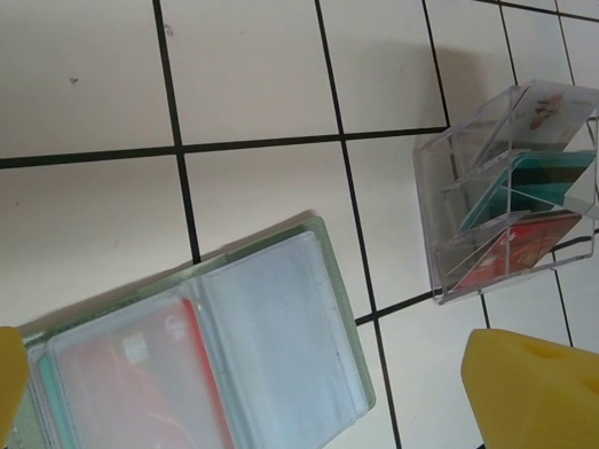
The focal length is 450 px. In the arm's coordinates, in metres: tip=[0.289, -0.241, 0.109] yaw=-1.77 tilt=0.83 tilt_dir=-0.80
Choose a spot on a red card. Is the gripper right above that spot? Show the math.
Red card: pixel (143, 383)
Spot straight below the gripper: (113, 315)
Offset right in the image: about 0.013 m
Offset up in the image: about -0.026 m
Image right, in the arm's axes = (cos(yaw), sin(yaw)) = (cos(-1.77), sin(-1.77)) = (-0.198, -0.980)
Image up, in the arm's axes = (-sin(yaw), cos(yaw)) = (0.980, -0.198)
Move = offset right * image right + offset up * image up = 0.013 * (-0.198, -0.980) + (-0.026) * (0.980, -0.198) = (-0.028, -0.008) m
Target = tip + move = (0.289, -0.241) + (-0.028, -0.008) = (0.261, -0.249) m
Length of the move = sqrt((-0.028)^2 + (-0.008)^2) = 0.029 m
Lined up (within 0.02 m)? 0.029 >= 0.02, so no
